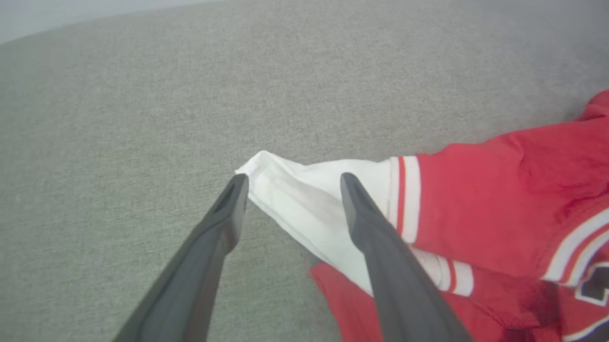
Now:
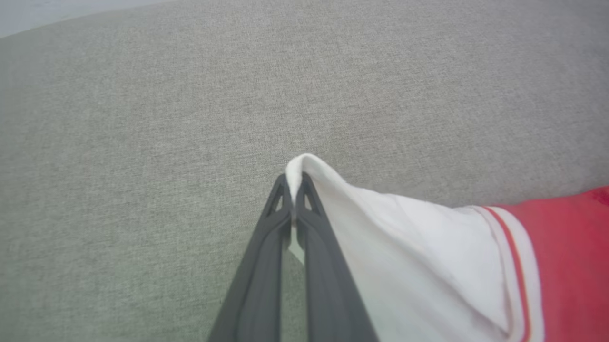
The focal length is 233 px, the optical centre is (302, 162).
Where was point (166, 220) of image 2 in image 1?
[159, 159]
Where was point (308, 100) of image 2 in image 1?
[270, 77]
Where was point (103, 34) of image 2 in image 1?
[110, 32]
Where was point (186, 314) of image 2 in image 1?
[171, 220]
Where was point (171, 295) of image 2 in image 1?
[161, 208]
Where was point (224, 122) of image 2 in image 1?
[205, 93]
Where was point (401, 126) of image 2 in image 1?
[340, 94]
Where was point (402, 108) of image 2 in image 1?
[343, 82]
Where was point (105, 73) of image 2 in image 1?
[112, 61]
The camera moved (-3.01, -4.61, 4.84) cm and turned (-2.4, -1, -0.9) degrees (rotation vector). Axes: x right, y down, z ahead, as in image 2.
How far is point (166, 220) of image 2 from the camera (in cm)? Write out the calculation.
Match in image 1: (159, 159)
Lens distortion: small
With the camera's turn undone = (159, 159) rotated by (2.4, 1, 0.9) degrees = (164, 147)
Parallax in y = 147 - 220 = -73 px
Pixels from centre = 147 - 162 = -15 px
Depth = (focal length * move down - pixels from centre * move ahead) / parallax = (233 * (-4.61) - (-15) * 4.84) / (-73) = (-1074.13 - (-72.6)) / (-73) = -1001.53 / (-73) = 13.7 cm
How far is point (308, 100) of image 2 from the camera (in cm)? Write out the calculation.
Match in image 1: (270, 77)
Lens distortion: small
With the camera's turn undone = (270, 77) rotated by (2.4, 1, 0.9) degrees = (275, 65)
Parallax in y = 65 - 100 = -35 px
Pixels from centre = 65 - 162 = -97 px
Depth = (focal length * move down - pixels from centre * move ahead) / parallax = (233 * (-4.61) - (-97) * 4.84) / (-35) = (-1074.13 - (-469.48)) / (-35) = -604.65 / (-35) = 17.3 cm
